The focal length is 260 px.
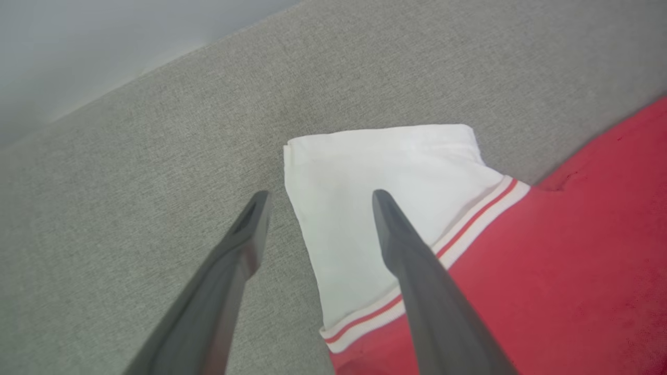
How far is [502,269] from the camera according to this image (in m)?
0.174

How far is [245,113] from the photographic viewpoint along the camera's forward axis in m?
0.187

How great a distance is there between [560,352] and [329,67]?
0.267 metres

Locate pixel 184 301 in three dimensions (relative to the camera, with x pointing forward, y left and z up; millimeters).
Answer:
(63, 38, -31)

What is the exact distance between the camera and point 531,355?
0.168 meters

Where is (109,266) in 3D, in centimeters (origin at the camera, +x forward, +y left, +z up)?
(16.4, 15.1, -5.9)

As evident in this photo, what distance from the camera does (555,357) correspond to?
169mm

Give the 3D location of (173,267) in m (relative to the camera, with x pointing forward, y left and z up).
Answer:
(0.165, 0.107, -0.059)

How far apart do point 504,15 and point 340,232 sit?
0.230 metres

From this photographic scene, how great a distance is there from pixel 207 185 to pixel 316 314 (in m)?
0.114

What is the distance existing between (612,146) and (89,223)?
0.397 metres

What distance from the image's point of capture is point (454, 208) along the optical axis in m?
0.177

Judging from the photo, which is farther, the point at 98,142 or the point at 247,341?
the point at 98,142

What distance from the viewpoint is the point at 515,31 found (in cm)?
21.0

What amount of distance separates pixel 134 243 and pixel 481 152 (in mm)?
253

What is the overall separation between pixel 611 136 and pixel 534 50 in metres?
0.093

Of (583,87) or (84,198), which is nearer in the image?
(84,198)

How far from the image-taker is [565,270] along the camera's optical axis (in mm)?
178

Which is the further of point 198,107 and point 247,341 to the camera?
point 198,107

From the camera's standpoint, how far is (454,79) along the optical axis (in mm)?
197

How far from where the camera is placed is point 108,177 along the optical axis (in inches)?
6.95
